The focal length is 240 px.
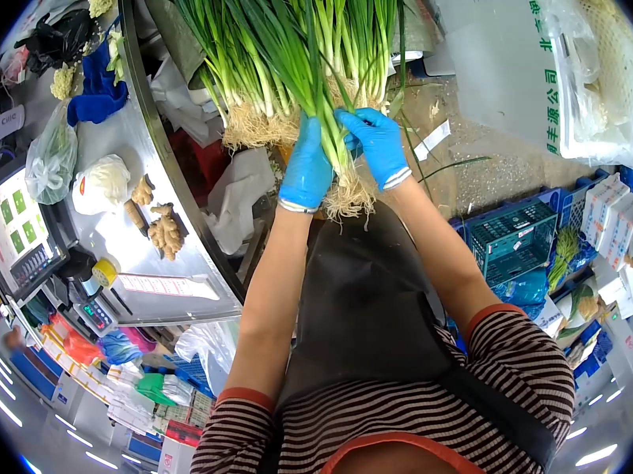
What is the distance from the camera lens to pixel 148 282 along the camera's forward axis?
615 mm

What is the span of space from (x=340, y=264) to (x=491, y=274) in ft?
4.75

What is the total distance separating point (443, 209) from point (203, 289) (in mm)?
1393

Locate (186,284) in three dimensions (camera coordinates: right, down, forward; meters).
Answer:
(-0.364, 0.134, 0.607)

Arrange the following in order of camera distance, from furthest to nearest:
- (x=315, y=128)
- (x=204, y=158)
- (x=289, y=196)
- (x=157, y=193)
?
1. (x=204, y=158)
2. (x=157, y=193)
3. (x=289, y=196)
4. (x=315, y=128)

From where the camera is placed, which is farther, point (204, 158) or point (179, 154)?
point (179, 154)

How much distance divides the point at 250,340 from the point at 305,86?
39.4cm

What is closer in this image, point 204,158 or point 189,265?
point 189,265

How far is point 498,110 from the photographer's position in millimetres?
977

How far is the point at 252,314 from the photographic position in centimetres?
34.2

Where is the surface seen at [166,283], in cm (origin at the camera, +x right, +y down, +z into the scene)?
(-44.5, 13.6, 61.2)

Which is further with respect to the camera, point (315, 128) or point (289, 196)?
point (289, 196)

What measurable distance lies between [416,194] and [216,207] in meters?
0.64

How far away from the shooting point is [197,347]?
786mm

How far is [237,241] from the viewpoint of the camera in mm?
768

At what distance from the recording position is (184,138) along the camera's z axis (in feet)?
2.94

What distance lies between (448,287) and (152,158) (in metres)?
0.61

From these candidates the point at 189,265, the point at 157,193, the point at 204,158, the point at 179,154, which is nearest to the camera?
the point at 157,193

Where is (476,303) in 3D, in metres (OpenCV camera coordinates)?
(0.231, 0.097, 0.288)

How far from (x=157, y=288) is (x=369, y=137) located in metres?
0.71

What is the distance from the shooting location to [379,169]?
0.33 meters

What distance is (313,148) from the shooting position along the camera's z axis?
33.3cm

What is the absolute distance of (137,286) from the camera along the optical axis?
635 millimetres
